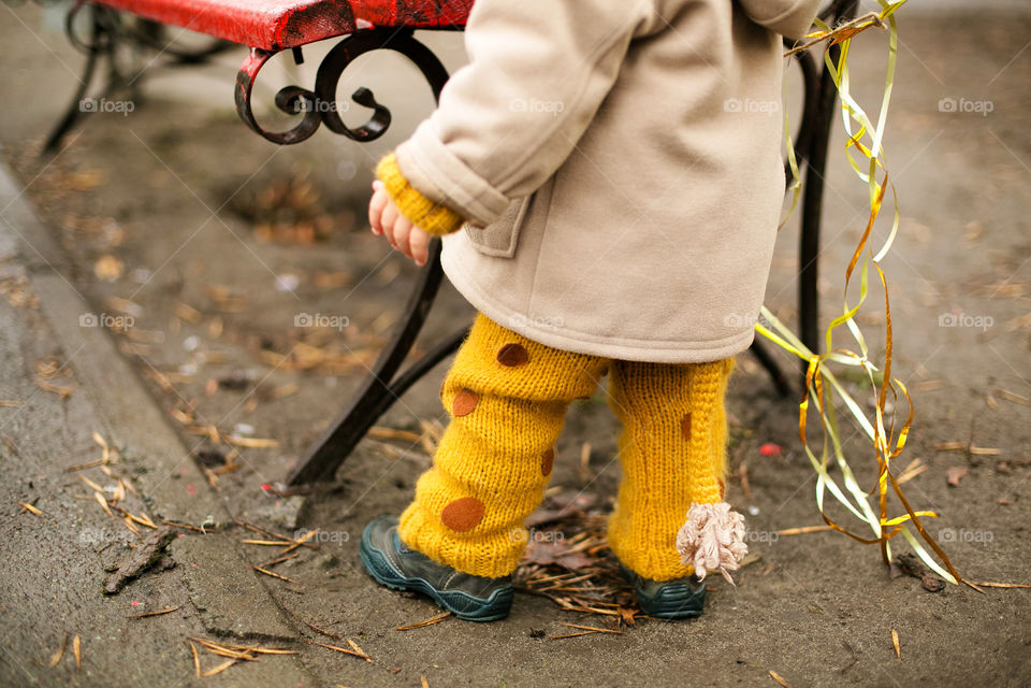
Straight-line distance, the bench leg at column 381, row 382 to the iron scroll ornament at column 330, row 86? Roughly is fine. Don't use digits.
Twenty-nine centimetres
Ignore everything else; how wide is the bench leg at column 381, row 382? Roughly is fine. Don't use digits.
Four centimetres
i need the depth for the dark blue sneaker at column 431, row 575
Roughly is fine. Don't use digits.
One hundred centimetres
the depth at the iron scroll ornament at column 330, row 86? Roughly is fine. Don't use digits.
Ninety-seven centimetres
